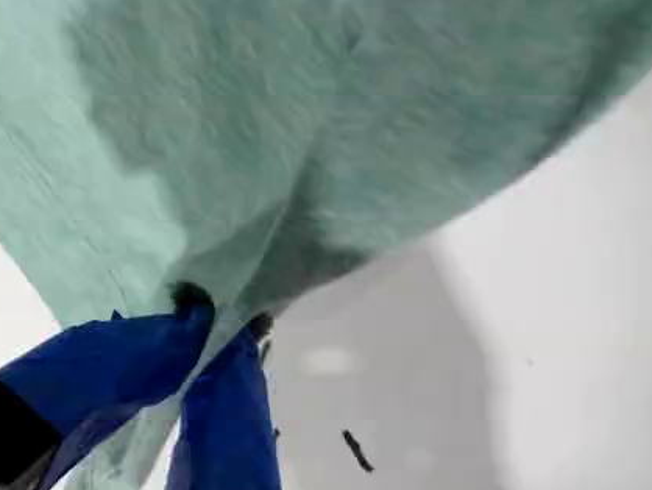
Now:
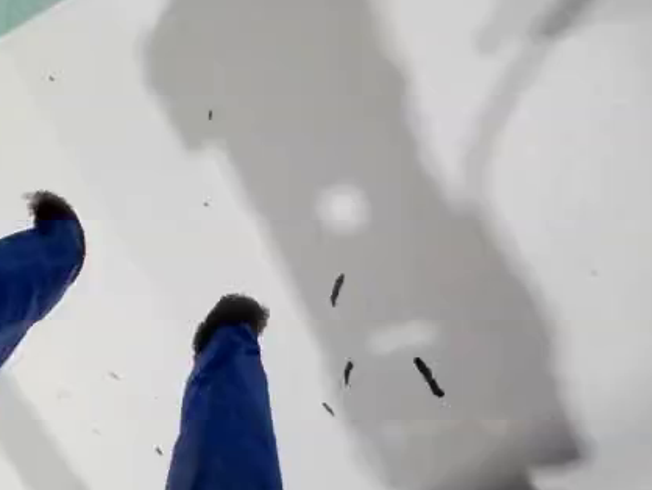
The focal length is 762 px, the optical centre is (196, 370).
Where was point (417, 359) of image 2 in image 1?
[345, 432]
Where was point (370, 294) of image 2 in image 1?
[299, 366]
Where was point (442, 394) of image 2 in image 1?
[371, 469]
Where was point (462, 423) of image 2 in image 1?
out of view
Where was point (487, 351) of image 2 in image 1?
[421, 434]
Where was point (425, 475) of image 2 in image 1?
out of view
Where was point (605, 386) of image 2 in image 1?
[543, 478]
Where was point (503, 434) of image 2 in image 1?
out of view
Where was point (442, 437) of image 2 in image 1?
out of view
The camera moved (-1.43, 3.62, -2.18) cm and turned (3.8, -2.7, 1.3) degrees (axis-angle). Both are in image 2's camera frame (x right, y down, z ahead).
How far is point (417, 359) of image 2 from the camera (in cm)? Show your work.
In image 1: (345, 432)
Lens distortion: small
Corrected for the turn = (345, 432) rotated by (-3.8, 2.7, -1.3) degrees = (386, 480)
Shift in y = 480 − 359 = 121 px
Pixels from centre = 480 − 370 = 110 px
Depth = (focal length × move down − pixels from centre × move ahead) / shift = (762 × 3.62 − 110 × (-2.18)) / 121 = (2758.44 − (-239.8)) / 121 = 2998.24 / 121 = 24.8 cm
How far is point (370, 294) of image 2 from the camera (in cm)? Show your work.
In image 1: (299, 366)
Lens distortion: small
Corrected for the turn = (299, 366) rotated by (-3.8, 2.7, -1.3) degrees = (337, 414)
Shift in y = 414 − 294 = 120 px
Pixels from centre = 414 − 370 = 44 px
Depth = (focal length × move down − pixels from centre × move ahead) / shift = (762 × 3.62 − 44 × (-2.18)) / 120 = (2758.44 − (-95.92)) / 120 = 2854.36 / 120 = 23.8 cm
